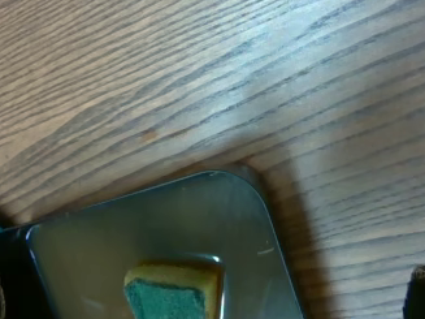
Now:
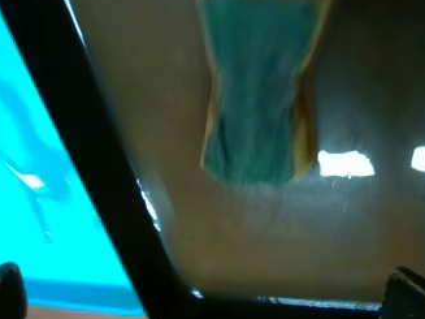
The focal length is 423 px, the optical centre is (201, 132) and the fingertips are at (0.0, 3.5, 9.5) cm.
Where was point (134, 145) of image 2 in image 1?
out of view
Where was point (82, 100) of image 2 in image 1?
out of view
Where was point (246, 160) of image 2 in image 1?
out of view
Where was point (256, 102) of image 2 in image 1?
out of view
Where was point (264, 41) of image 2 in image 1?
[170, 317]
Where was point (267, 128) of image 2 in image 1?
out of view
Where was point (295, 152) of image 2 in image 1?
out of view
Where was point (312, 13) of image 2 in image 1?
[201, 295]
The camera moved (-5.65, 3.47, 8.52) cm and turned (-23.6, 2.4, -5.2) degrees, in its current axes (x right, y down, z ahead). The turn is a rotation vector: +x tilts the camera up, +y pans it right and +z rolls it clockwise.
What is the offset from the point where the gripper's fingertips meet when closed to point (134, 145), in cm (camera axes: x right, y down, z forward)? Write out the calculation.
In image 1: out of view, so can't triangulate
Depth by eye ≈ 25.1 cm
Right of the camera = (x − centre x) × depth / focal length = (134 − 201) × 25.1 / 423 = -4.0 cm
Down from the camera = (y − centre y) × depth / focal length = (145 − 132) × 25.1 / 423 = 0.8 cm
Offset = (right, down, depth) − fingertips = (-4.0, 0.8, 25.1) − (0.0, 3.5, 9.5) = (-4.0, -2.7, 15.6) cm
Between the fingers? no
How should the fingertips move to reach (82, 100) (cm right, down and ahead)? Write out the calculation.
In image 1: out of view, so can't triangulate
Depth by eye ≈ 22.6 cm
Right of the camera = (x − centre x) × depth / focal length = (82 − 201) × 22.6 / 423 = -6.4 cm
Down from the camera = (y − centre y) × depth / focal length = (100 − 132) × 22.6 / 423 = -1.7 cm
Offset = (right, down, depth) − fingertips = (-6.4, -1.7, 22.6) − (0.0, 3.5, 9.5) = (-6.4, -5.2, 13.1) cm
Between the fingers? no
